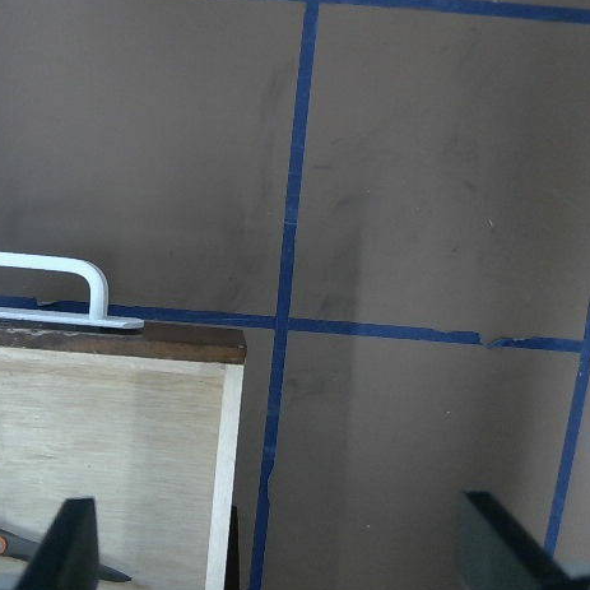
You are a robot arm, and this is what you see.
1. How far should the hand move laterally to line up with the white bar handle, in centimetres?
left: 8.1
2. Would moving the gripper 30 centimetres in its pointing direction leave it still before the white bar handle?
Nope
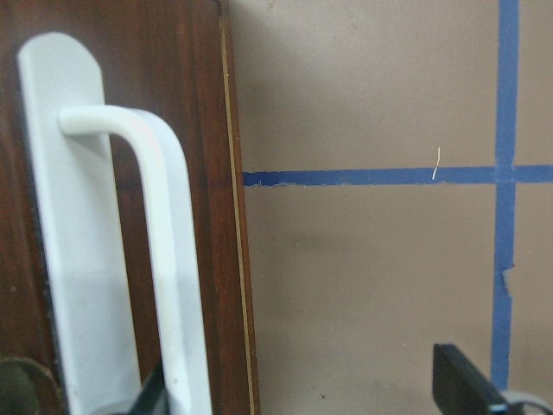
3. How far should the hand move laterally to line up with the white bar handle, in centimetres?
left: 4.8
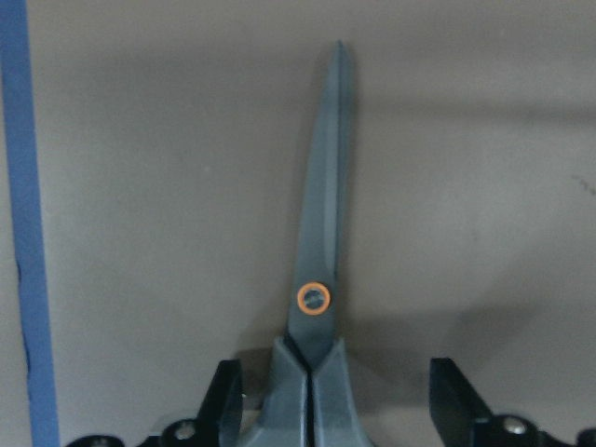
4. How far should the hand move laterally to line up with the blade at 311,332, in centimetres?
left: 0.9
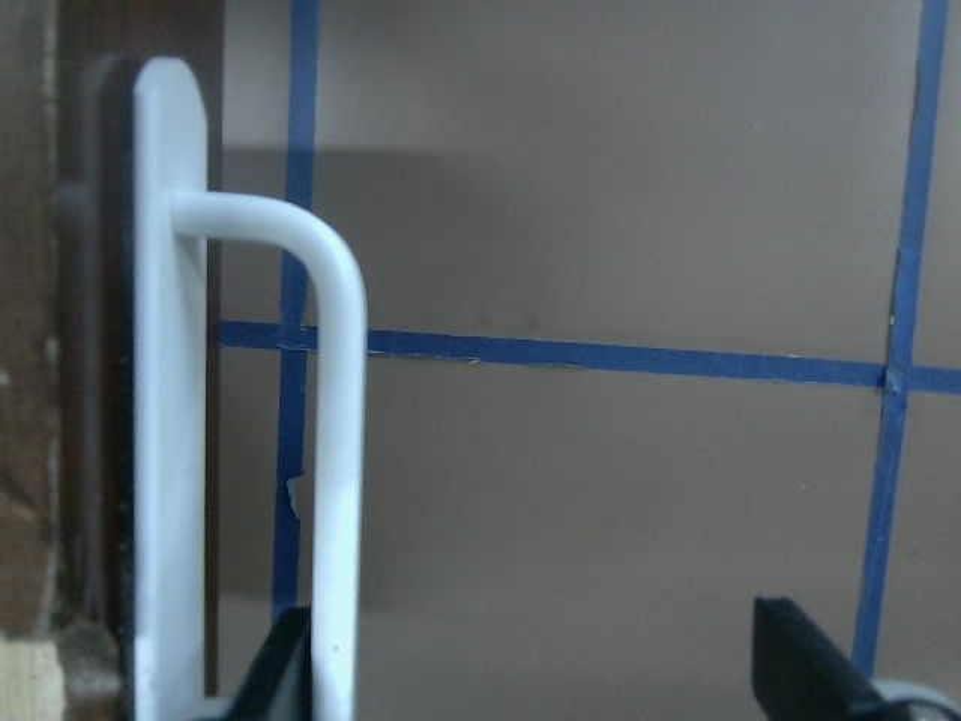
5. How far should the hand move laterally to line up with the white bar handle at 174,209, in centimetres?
left: 6.4
